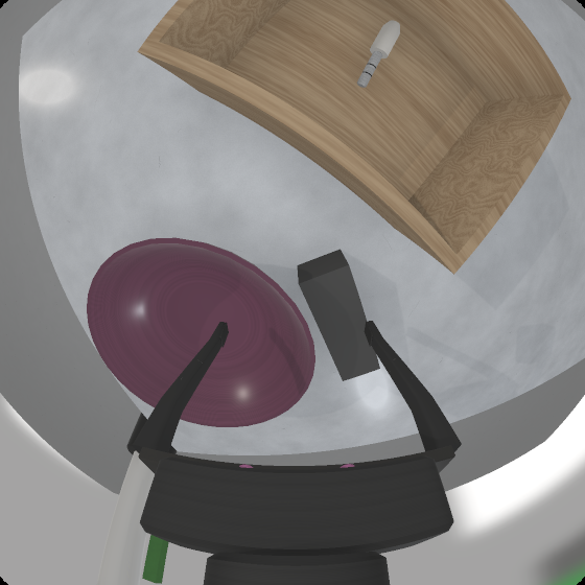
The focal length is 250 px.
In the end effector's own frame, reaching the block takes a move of 0.028 m to the right, 0.010 m up and 0.003 m forward.
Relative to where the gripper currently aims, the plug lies 0.052 m to the right and 0.188 m up.
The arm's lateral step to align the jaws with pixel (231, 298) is 0.050 m to the left.
